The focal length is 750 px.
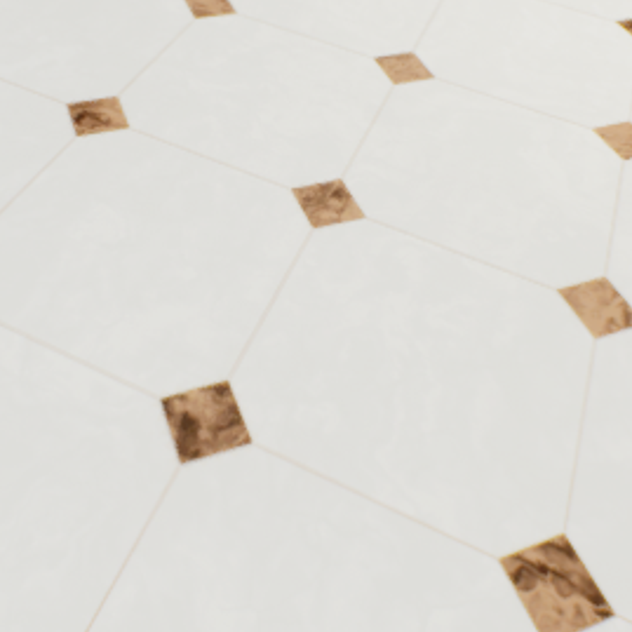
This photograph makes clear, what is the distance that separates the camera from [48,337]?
170 centimetres

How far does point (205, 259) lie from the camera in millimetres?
1902

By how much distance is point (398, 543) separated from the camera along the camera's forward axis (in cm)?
156

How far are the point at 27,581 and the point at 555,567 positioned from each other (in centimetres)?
100

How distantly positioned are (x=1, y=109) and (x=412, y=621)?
1.73 metres

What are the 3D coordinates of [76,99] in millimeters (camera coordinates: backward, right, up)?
(-2192, -743, 671)

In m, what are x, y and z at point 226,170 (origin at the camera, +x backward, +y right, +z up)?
(-2.11, -0.26, 0.43)

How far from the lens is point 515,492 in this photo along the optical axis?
1.67m

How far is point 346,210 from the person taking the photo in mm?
2086

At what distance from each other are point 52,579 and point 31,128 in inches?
50.5

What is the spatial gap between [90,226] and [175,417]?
0.59 m

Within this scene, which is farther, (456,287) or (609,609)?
(456,287)

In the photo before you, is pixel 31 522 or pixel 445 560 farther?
pixel 445 560

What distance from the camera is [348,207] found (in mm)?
2091

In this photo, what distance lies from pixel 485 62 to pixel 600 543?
167 centimetres

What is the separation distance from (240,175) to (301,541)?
1029 millimetres

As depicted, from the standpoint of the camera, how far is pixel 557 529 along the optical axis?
1.64m

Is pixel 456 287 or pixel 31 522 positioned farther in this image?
pixel 456 287

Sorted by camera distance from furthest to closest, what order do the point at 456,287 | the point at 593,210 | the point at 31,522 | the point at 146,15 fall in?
1. the point at 146,15
2. the point at 593,210
3. the point at 456,287
4. the point at 31,522

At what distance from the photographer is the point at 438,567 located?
1.55m

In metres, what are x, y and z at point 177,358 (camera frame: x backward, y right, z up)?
(-1.72, -0.32, -0.09)

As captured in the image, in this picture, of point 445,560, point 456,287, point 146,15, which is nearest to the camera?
point 445,560

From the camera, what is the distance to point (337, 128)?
7.52 feet
